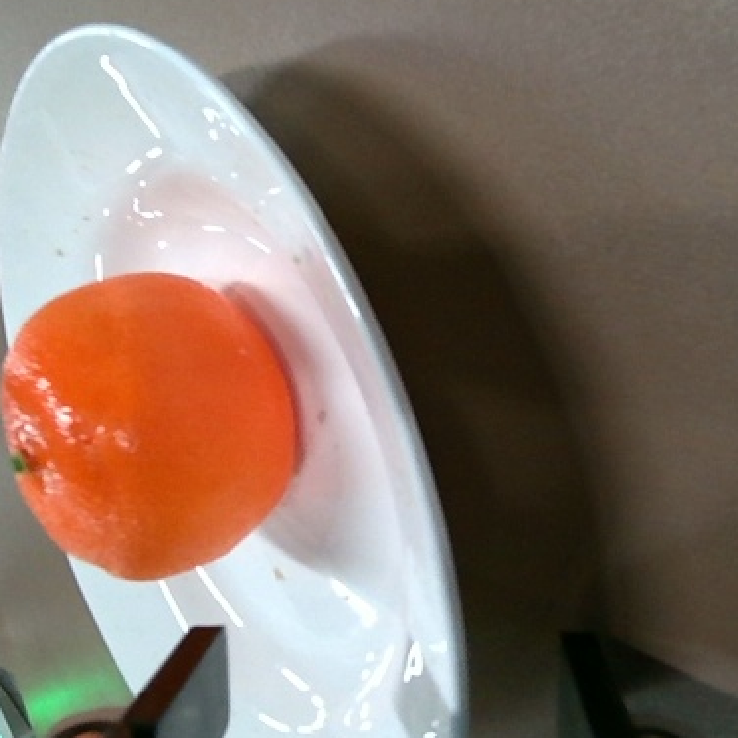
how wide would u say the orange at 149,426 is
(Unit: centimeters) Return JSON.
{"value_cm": 6.7}
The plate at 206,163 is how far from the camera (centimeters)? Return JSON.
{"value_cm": 18.1}
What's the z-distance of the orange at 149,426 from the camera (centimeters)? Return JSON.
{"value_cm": 16.7}
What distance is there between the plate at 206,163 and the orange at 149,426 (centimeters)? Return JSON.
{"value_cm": 6.3}
